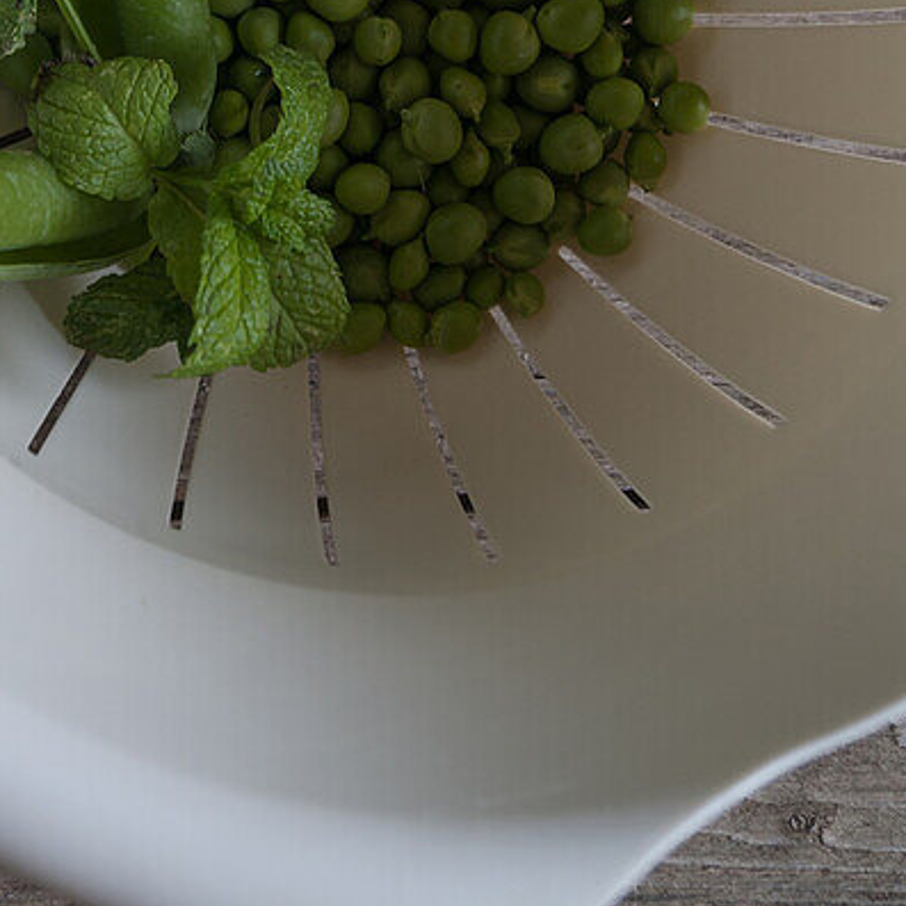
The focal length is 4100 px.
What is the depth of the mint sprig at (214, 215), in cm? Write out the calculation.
Opposite edges: (279, 51), (279, 367)
Physical size ≈ 4.3 cm
Size in pixels = 367 - 51 = 316 px
Distance = focal length * physical size / size in pixels = 4100 * 4.3 / 316 = 55.8 cm
